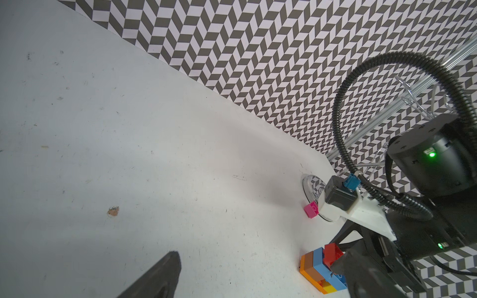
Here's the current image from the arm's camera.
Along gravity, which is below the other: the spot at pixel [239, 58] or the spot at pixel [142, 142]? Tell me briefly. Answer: The spot at pixel [142, 142] is lower.
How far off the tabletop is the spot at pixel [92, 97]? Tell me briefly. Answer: Its height is 0.0 centimetres.
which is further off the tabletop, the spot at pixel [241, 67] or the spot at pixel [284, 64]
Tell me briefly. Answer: The spot at pixel [284, 64] is higher.
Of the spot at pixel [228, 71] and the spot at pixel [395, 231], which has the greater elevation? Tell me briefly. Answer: The spot at pixel [395, 231] is higher.
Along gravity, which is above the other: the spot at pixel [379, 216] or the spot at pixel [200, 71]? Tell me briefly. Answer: It's the spot at pixel [379, 216].
